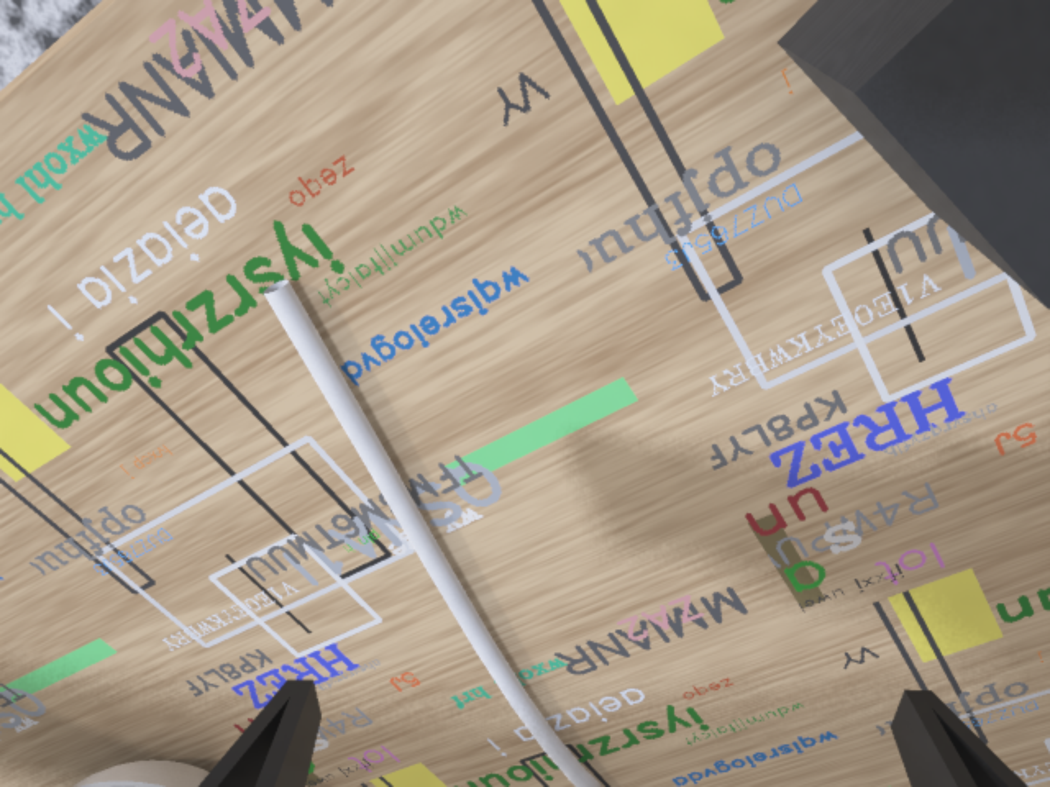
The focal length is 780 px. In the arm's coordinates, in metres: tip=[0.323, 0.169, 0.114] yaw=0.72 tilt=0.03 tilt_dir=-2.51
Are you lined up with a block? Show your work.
Block: at (949, 110)
Going straight down, the gripper lands at: (592, 382)
Offset right in the image ~ 0.049 m
Offset up in the image ~ 0.082 m
Image right, in the arm's axes = (cos(yaw), sin(yaw)) = (cos(0.72), sin(0.72)) = (0.752, 0.659)
Image up, in the arm's axes = (-sin(yaw), cos(yaw)) = (-0.659, 0.752)
Move = offset right * image right + offset up * image up = 0.049 * (0.752, 0.659) + 0.082 * (-0.659, 0.752) = (-0.017, 0.094) m
Goal = tip + move = (0.323, 0.169) + (-0.017, 0.094) = (0.306, 0.263) m
Distance to move = sqrt((-0.017)**2 + 0.094**2) = 0.096 m
Lined up (within 0.02 m)? 0.096 >= 0.02, so no
